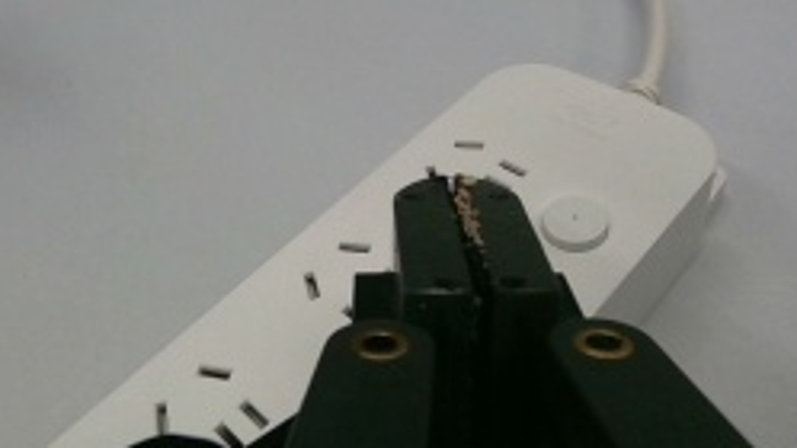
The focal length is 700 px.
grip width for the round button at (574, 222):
1.5 cm.
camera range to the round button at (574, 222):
16.1 cm.
